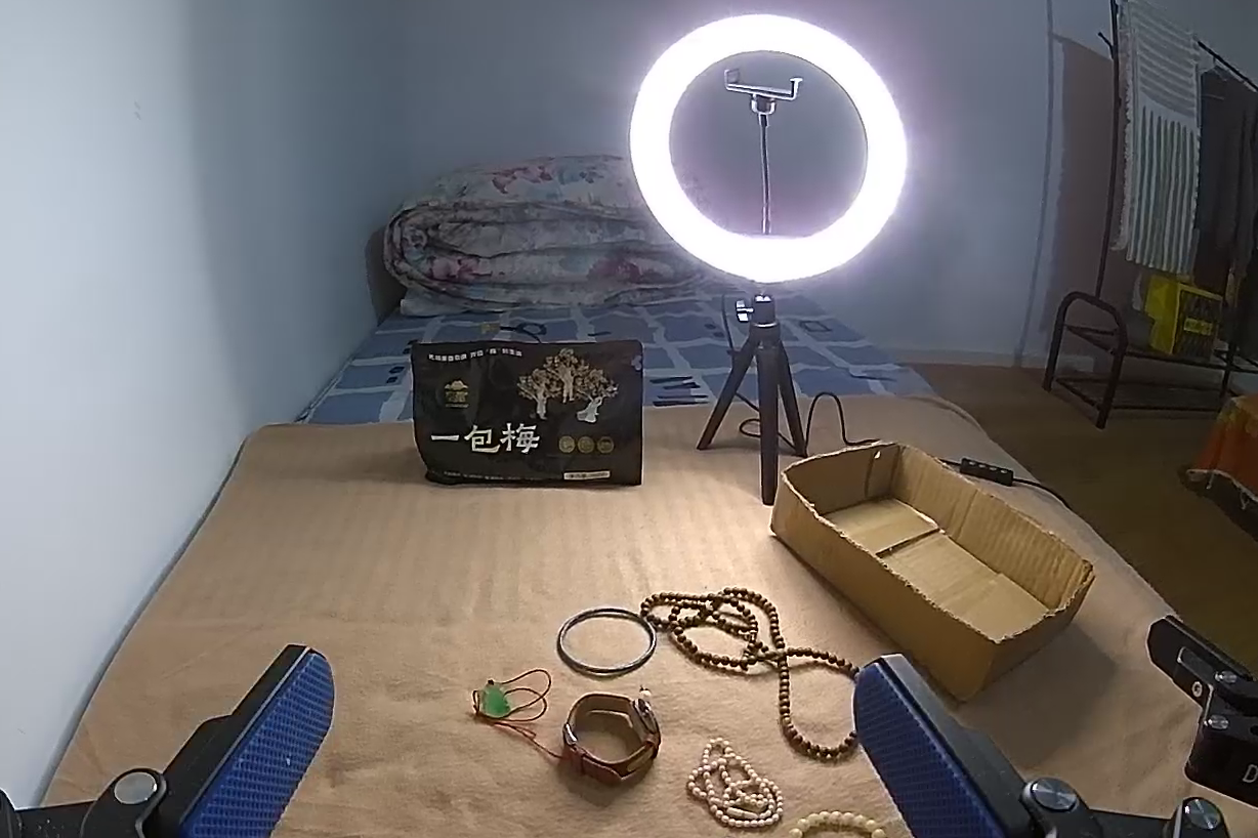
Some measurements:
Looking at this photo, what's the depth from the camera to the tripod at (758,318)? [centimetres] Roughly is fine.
60

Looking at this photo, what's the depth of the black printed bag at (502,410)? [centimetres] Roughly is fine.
63

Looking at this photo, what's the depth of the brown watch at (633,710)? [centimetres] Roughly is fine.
37

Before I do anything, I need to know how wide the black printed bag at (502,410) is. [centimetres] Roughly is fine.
14

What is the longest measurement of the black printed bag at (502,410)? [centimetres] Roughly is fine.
23

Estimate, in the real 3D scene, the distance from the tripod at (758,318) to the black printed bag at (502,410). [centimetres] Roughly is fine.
27

